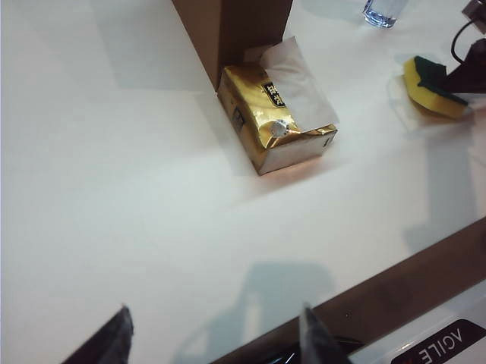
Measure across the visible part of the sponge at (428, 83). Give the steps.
True size ≈ 10.3 cm
Edge pixels: (404, 71), (467, 103)
Apparent size = √((467 - 404)² + (103 - 71)²) = 71 px
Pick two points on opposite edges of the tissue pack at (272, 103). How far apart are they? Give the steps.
True size ≈ 13.8 cm
Edge pixels: (252, 64), (302, 161)
Apparent size = √((302 - 252)² + (161 - 64)²) = 109 px
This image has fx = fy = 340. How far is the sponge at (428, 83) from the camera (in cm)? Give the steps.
Distance = focal length × true size / apparent size = 340 × 10.3 / 71 = 49.3 cm
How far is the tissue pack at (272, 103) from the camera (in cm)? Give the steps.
Distance = focal length × true size / apparent size = 340 × 13.8 / 109 = 43.0 cm
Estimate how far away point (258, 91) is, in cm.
41.7
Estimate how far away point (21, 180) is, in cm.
38.2
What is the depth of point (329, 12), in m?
0.615
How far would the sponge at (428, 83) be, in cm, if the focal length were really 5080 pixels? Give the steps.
Distance = focal length × true size / apparent size = 5080 × 10.3 / 71 = 737.0 cm
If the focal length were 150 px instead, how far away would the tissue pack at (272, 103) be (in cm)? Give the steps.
Distance = focal length × true size / apparent size = 150 × 13.8 / 109 = 19.0 cm
